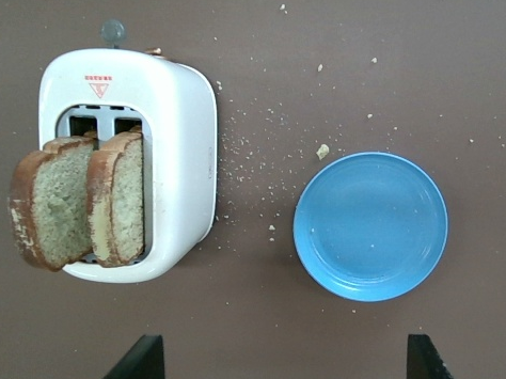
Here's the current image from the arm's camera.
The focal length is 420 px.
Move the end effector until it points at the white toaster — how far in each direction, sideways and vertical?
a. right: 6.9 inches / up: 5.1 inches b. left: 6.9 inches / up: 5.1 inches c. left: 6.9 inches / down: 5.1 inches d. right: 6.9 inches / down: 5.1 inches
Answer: b
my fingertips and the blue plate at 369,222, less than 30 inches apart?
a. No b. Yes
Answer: b
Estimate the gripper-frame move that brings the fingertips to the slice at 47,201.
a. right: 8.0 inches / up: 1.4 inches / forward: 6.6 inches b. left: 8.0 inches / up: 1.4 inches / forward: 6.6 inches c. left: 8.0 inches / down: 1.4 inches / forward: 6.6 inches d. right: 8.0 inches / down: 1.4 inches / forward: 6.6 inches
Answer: b
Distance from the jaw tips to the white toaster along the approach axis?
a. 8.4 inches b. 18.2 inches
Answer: a
